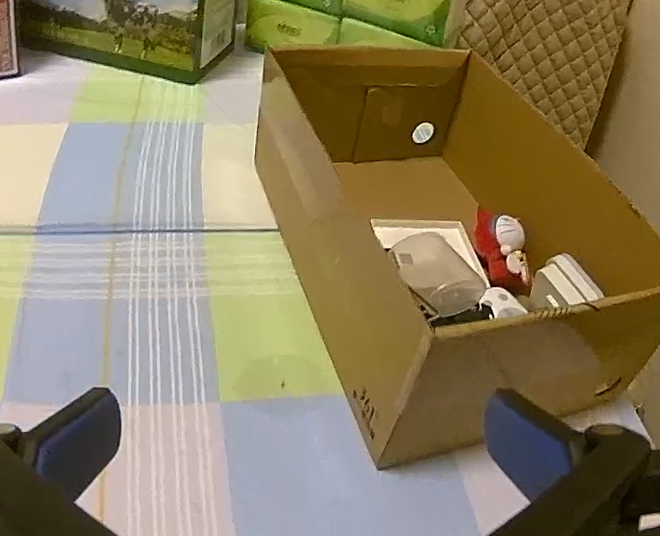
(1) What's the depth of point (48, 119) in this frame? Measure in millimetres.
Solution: About 590 millimetres from the camera.
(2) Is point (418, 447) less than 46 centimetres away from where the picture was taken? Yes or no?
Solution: Yes
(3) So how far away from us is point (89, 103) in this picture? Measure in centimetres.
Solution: The camera is 62.5 centimetres from point (89, 103).
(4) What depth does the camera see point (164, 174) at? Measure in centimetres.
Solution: 55.2 centimetres or so.
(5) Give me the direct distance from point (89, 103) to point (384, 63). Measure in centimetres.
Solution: Roughly 32.8 centimetres in a straight line.
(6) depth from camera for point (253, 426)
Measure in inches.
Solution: About 14.9 inches from the camera.
